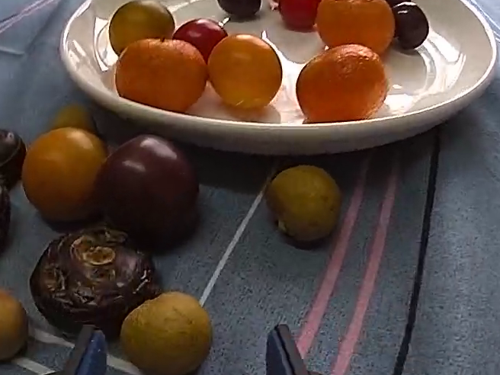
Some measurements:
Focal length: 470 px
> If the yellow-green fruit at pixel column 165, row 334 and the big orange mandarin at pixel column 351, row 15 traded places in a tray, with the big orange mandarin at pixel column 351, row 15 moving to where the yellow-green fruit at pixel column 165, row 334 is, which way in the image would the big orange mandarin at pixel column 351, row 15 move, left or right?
left
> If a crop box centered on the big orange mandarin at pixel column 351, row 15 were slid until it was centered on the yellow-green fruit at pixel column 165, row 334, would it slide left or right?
left
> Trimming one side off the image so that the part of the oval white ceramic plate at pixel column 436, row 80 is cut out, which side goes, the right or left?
right
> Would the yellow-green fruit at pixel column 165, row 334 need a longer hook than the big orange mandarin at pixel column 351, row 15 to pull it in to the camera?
no
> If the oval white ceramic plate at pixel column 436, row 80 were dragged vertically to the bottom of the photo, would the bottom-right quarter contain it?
yes
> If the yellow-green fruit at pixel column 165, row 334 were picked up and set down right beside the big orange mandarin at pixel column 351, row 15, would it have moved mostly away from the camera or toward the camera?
away from the camera
